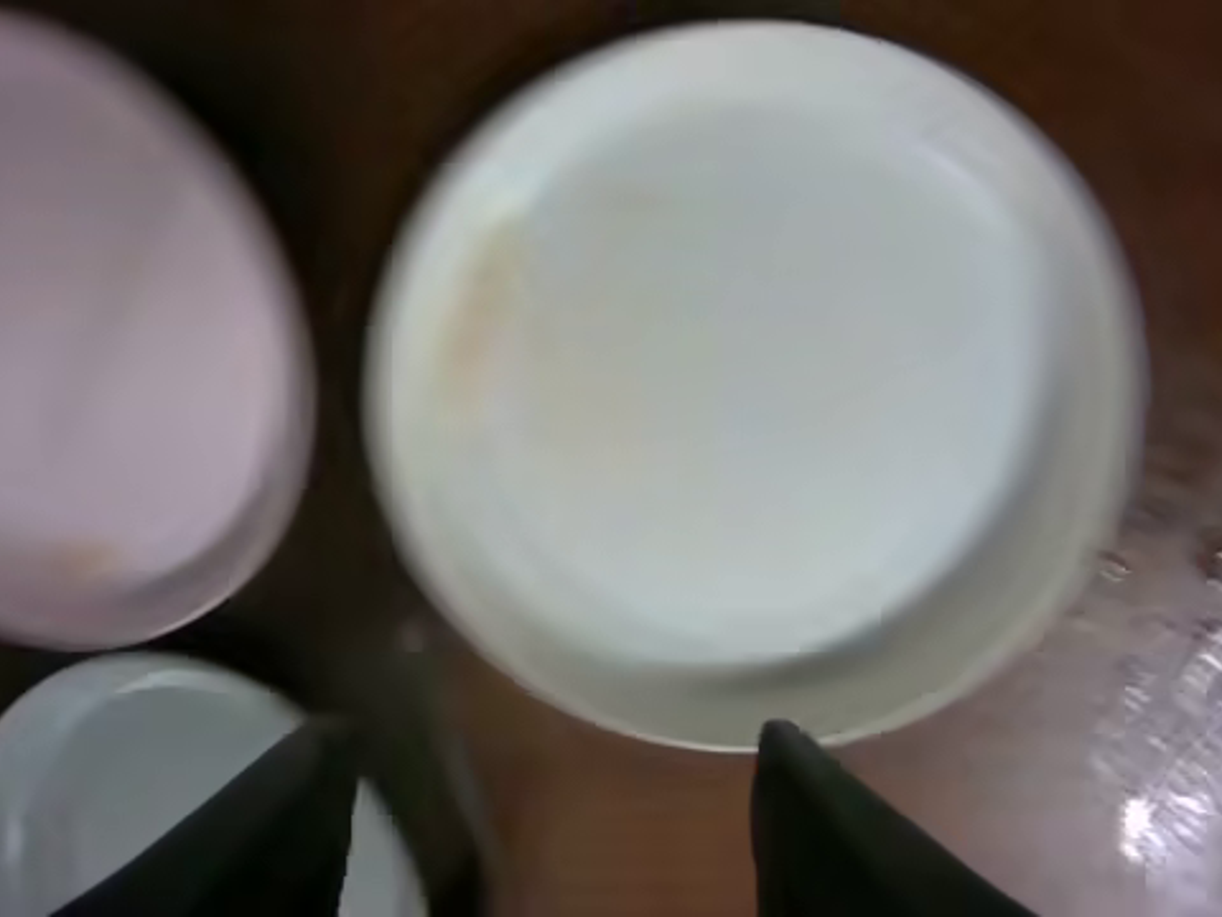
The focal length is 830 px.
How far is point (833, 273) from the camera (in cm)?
20.9
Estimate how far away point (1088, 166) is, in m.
0.20
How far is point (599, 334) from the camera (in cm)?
22.7
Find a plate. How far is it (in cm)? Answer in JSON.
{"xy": [747, 383], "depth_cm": 22.2}
